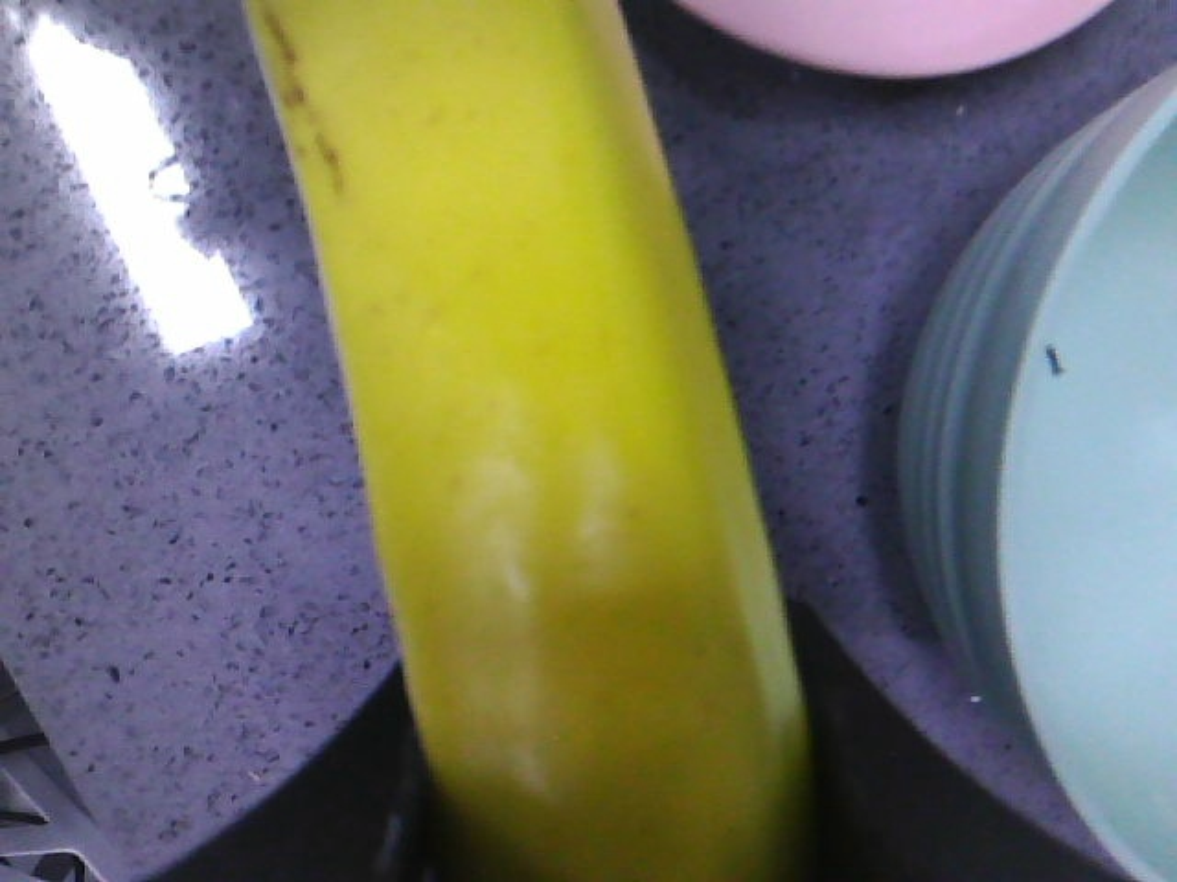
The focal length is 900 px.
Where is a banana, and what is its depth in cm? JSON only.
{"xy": [571, 528], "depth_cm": 7.4}
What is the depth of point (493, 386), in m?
0.075
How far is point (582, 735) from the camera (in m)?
0.073
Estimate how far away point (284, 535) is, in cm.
22.3
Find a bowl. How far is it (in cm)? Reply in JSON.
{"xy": [1012, 458], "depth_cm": 15.4}
